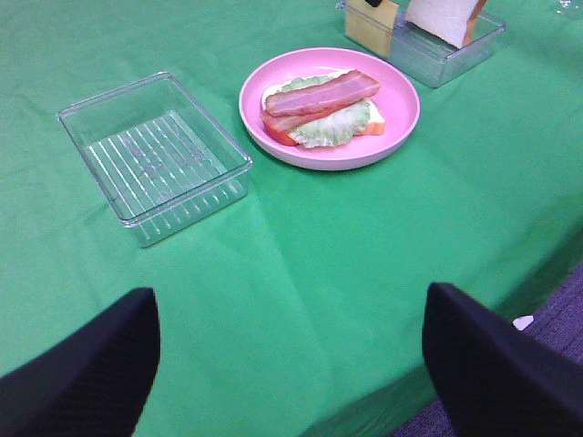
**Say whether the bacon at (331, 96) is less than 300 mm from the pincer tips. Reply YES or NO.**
NO.

